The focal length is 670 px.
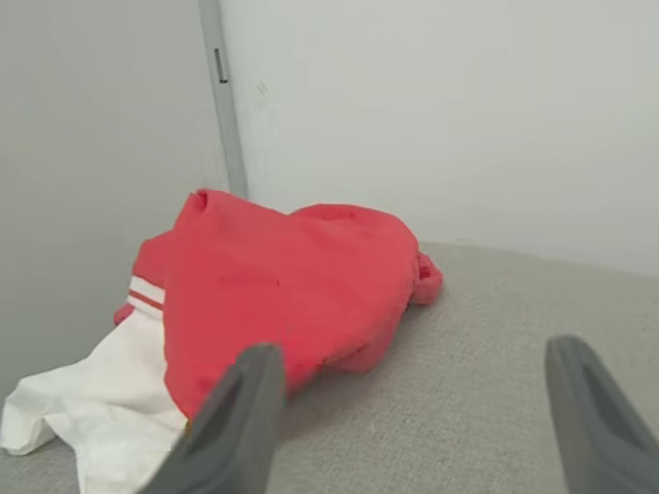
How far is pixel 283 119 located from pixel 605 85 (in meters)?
0.359

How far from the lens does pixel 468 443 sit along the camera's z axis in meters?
0.296

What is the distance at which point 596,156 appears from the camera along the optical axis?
616 mm

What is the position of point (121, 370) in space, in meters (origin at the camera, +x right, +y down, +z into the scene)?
(-0.106, 0.064, 0.359)

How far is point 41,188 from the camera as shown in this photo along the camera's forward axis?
1.984 ft

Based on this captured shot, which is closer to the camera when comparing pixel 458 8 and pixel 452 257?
pixel 452 257

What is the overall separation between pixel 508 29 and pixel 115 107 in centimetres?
36.8

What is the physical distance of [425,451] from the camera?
29.5 centimetres

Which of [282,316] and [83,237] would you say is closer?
[282,316]

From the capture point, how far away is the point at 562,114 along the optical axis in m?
0.620

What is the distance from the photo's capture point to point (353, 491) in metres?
0.278

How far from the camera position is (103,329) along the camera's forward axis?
0.677 m

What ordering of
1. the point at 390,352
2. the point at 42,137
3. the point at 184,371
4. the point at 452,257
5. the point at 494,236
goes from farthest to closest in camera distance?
the point at 494,236 → the point at 42,137 → the point at 452,257 → the point at 390,352 → the point at 184,371

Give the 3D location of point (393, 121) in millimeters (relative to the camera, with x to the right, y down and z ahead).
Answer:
(68, -133, 715)

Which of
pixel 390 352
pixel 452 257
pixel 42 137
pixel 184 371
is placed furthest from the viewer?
pixel 42 137

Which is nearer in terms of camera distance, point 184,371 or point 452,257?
point 184,371

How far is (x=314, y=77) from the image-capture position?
0.745 metres

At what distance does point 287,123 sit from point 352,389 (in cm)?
48.9

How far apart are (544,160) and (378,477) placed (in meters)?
0.448

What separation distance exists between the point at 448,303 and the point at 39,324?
378 mm

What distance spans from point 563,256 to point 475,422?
40.5cm

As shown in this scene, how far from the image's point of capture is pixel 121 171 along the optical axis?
0.676m

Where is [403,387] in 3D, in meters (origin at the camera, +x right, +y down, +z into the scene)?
(0.038, 0.073, 0.341)
